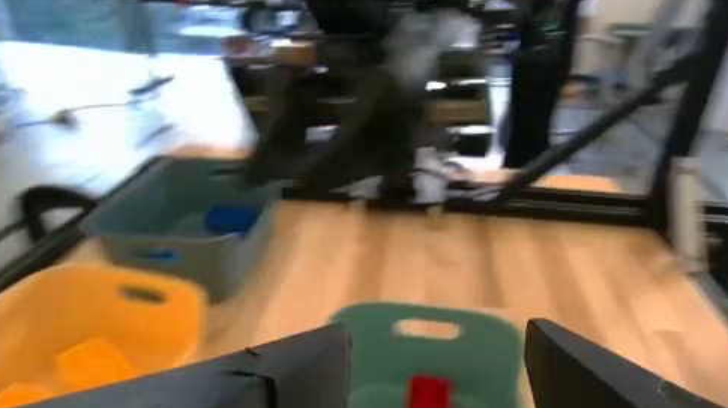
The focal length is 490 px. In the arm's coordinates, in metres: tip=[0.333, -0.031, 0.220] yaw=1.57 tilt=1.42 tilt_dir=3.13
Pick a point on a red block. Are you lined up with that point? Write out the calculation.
Red block: at (427, 404)
Where the gripper would land, going straight down: below the image
Error right in the image ~ 0.029 m
Error up in the image ~ 0.178 m
Image right, in the arm's axes = (cos(yaw), sin(yaw)) = (cos(1.57), sin(1.57)) = (0.001, 1.000)
Image up, in the arm's axes = (-sin(yaw), cos(yaw)) = (-1.000, 0.001)
Move = error right * image right + error up * image up = 0.029 * (0.001, 1.000) + 0.178 * (-1.000, 0.001) = (-0.178, 0.029) m
New position = tip + move = (0.333, -0.031) + (-0.178, 0.029) = (0.155, -0.002) m
Distance to move = sqrt((-0.178)**2 + 0.029**2) = 0.180 m
Lined up (within 0.02 m)? 0.180 >= 0.02, so no
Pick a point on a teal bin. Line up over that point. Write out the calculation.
Teal bin: at (476, 359)
Where the gripper would land, going straight down: below the image
Error right in the image ~ 0.067 m
Error up in the image ~ 0.206 m
Image right, in the arm's axes = (cos(yaw), sin(yaw)) = (cos(1.57), sin(1.57)) = (0.001, 1.000)
Image up, in the arm's axes = (-sin(yaw), cos(yaw)) = (-1.000, 0.001)
Move = error right * image right + error up * image up = 0.067 * (0.001, 1.000) + 0.206 * (-1.000, 0.001) = (-0.206, 0.067) m
New position = tip + move = (0.333, -0.031) + (-0.206, 0.067) = (0.127, 0.036) m
Distance to move = sqrt((-0.206)**2 + 0.067**2) = 0.217 m
Lined up before the move (within 0.02 m)? 0.217 >= 0.02, so no
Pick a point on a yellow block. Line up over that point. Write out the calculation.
Yellow block: at (93, 365)
Where the gripper would land, going straight down: below the image
Error right in the image ~ -0.229 m
Error up in the image ~ 0.198 m
Image right, in the arm's axes = (cos(yaw), sin(yaw)) = (cos(1.57), sin(1.57)) = (0.001, 1.000)
Image up, in the arm's axes = (-sin(yaw), cos(yaw)) = (-1.000, 0.001)
Move = error right * image right + error up * image up = -0.229 * (0.001, 1.000) + 0.198 * (-1.000, 0.001) = (-0.198, -0.229) m
New position = tip + move = (0.333, -0.031) + (-0.198, -0.229) = (0.135, -0.260) m
Distance to move = sqrt((-0.198)**2 + (-0.229)**2) = 0.303 m
Lined up before the move (within 0.02 m)? 0.303 >= 0.02, so no
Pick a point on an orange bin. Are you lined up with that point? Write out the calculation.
Orange bin: at (93, 326)
Where the gripper would land, going straight down: below the image
Error right in the image ~ -0.251 m
Error up in the image ~ 0.241 m
Image right, in the arm's axes = (cos(yaw), sin(yaw)) = (cos(1.57), sin(1.57)) = (0.001, 1.000)
Image up, in the arm's axes = (-sin(yaw), cos(yaw)) = (-1.000, 0.001)
Move = error right * image right + error up * image up = -0.251 * (0.001, 1.000) + 0.241 * (-1.000, 0.001) = (-0.241, -0.251) m
New position = tip + move = (0.333, -0.031) + (-0.241, -0.251) = (0.092, -0.282) m
Distance to move = sqrt((-0.241)**2 + (-0.251)**2) = 0.348 m
Lined up (within 0.02 m)? 0.348 >= 0.02, so no
